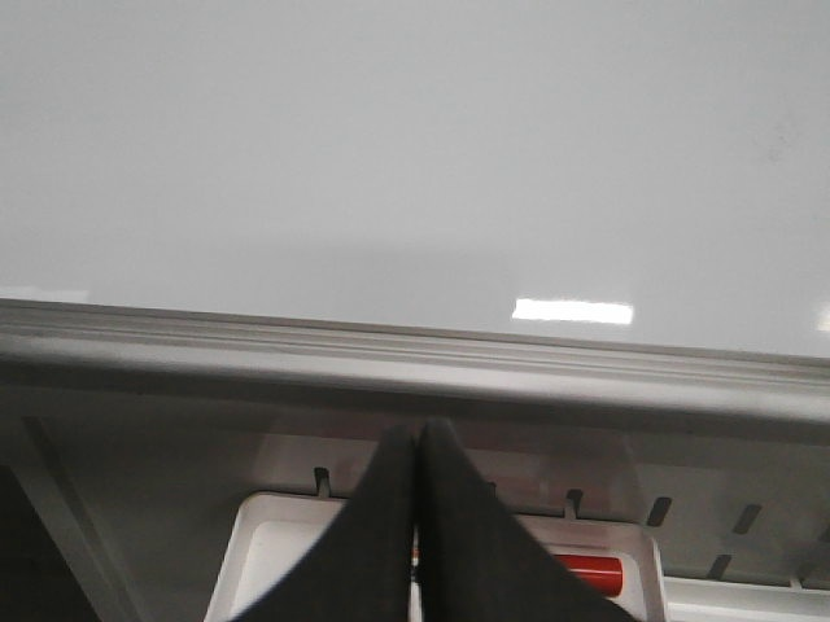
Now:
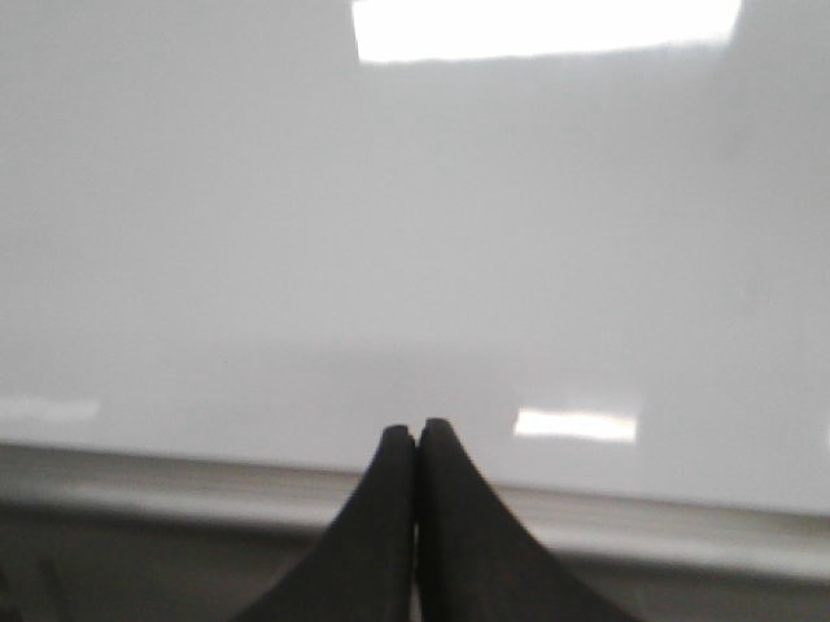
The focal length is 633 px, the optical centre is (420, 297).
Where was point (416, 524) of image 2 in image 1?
on the gripper
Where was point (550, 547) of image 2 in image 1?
[547, 397]
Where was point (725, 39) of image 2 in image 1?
out of view
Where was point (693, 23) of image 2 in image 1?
out of view
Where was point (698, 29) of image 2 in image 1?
out of view
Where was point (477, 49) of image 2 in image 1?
out of view
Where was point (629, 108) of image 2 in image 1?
out of view
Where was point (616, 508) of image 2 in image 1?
[617, 357]
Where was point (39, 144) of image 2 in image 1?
out of view
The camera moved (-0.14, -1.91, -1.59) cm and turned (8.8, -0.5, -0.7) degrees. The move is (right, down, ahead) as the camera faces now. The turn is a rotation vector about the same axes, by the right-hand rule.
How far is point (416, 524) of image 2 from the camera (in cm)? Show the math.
In image 1: it moves with the camera, so can't triangulate
Estimated depth ≈ 9.2 cm
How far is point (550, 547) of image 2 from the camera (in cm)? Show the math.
In image 1: (547, 397)
Lens distortion: small
With the camera's turn undone = (547, 397) rotated by (-8.8, 0.5, 0.7) degrees = (556, 502)
Disparity in y = 502 - 547 = -45 px
Pixels from centre = 502 - 297 = 205 px
Depth = (focal length × move down - pixels from centre × move ahead) / disparity = (633 × (-1.91) - 205 × (-1.59)) / (-45) = (-1209.03 - (-325.95)) / (-45) = -883.08 / (-45) = 19.6 cm
